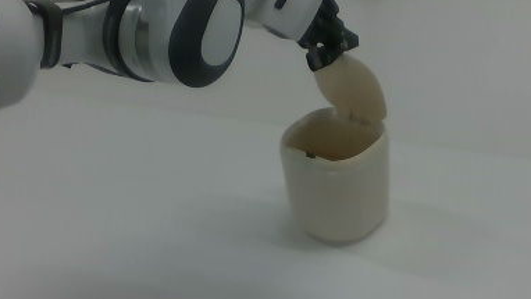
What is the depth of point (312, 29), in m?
0.971
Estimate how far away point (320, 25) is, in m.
0.980
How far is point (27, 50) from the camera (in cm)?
66.8
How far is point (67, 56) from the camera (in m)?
0.844
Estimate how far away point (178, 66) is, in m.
0.811
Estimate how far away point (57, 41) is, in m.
0.827
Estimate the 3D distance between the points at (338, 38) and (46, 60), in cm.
36.9
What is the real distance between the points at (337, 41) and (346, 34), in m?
0.025
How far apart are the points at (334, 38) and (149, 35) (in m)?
0.293
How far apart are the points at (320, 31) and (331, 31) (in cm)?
2.0
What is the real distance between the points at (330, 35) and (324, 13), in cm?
2.7
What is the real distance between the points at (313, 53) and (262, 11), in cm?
12.2
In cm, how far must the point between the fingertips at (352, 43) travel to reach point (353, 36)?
1.6
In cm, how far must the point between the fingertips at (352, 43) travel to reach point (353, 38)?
1.8
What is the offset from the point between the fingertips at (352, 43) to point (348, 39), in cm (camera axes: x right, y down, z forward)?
-0.8, -0.2, -2.5
